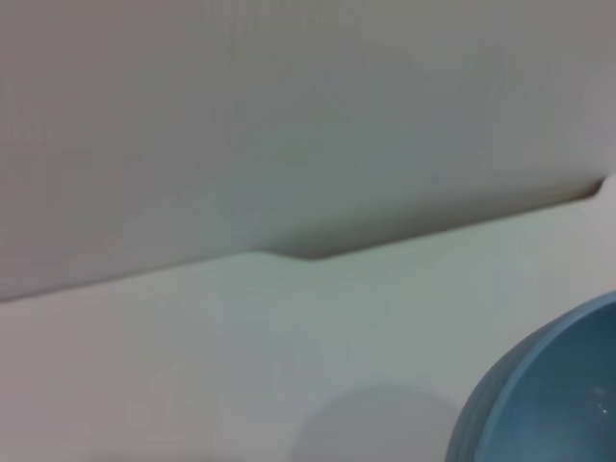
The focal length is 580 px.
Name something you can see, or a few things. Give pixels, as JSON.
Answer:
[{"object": "bowl", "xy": [549, 395]}]

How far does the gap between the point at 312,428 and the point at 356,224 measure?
188 mm

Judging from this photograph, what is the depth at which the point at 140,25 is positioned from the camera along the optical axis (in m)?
0.29

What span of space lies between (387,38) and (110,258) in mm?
232

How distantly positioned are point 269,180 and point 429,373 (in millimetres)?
169

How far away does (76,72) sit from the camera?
293 mm

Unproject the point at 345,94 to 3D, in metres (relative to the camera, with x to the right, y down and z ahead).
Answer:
(0.028, -0.089, 0.377)

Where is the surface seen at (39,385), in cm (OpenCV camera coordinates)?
(-15.4, 9.0, 35.0)

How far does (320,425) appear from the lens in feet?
1.16

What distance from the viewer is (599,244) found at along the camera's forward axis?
51.1cm

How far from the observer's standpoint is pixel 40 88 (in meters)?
0.29

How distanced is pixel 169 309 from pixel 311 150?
145mm

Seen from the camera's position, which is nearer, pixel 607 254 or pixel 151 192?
pixel 151 192

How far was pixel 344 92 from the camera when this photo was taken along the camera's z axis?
0.38 metres

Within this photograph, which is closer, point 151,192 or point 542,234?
point 151,192

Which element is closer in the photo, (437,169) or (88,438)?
(88,438)

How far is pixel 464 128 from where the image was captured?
0.45 meters

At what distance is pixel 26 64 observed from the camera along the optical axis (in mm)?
280
